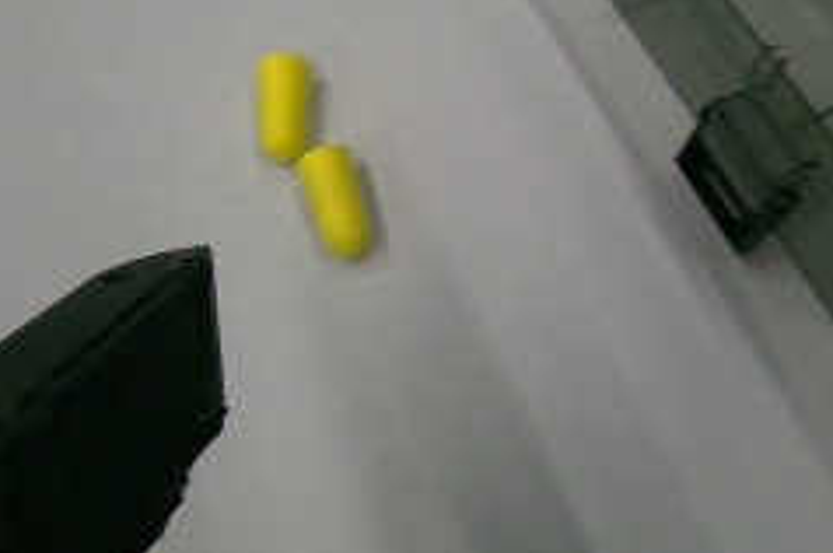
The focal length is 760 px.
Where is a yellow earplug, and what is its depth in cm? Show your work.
Position in the image: (327, 166)
Opposite edges: (319, 147), (356, 257)
Size in pixels = √((356 - 319)² + (257 - 147)²) = 116 px
Real size ≈ 2.5 cm
Depth = focal length · real size / size in pixels = 760 · 2.5 / 116 = 16.4 cm
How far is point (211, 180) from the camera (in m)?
0.177
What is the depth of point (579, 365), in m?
0.160
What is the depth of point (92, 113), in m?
0.184
